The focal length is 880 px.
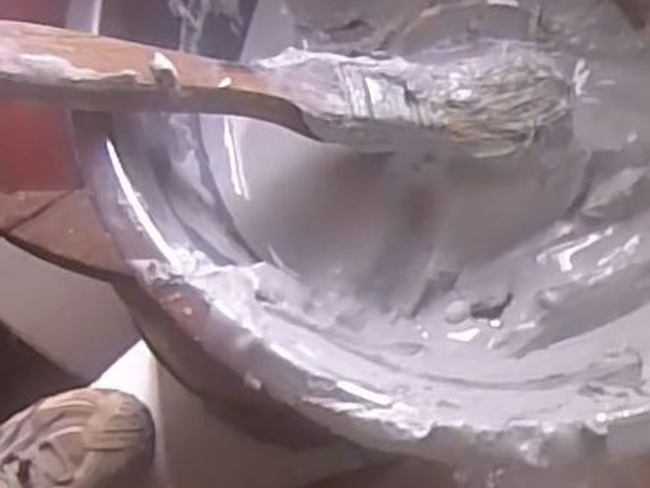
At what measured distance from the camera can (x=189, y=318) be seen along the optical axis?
0.632ft

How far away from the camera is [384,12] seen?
0.270 m

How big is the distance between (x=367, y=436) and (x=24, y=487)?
1.728 feet

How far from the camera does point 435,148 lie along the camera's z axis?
230mm

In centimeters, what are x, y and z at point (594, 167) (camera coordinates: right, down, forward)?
(7.6, -2.1, 24.3)

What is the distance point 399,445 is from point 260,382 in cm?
3.2

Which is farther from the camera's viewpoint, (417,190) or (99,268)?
(99,268)

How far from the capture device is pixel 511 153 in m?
0.234

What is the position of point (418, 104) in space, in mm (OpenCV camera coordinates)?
(24, -36, 227)

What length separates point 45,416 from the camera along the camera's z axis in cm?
68.0

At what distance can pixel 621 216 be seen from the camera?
243 millimetres

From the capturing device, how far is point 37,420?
0.679 metres

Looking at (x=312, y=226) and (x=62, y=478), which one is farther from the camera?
(x=62, y=478)

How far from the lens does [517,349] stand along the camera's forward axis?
22.6cm

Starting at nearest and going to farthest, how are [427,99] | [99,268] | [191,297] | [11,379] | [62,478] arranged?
[191,297]
[427,99]
[99,268]
[62,478]
[11,379]

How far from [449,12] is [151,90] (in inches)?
4.27

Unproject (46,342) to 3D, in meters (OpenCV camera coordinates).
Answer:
(-0.313, 0.110, 1.025)

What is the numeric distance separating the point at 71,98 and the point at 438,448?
0.355 ft

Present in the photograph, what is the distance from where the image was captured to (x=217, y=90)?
0.208 metres

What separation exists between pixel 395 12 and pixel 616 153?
81 mm

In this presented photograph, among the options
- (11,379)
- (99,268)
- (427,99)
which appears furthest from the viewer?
(11,379)

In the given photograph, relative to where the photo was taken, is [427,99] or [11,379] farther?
[11,379]

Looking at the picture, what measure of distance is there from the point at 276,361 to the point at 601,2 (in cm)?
15.7
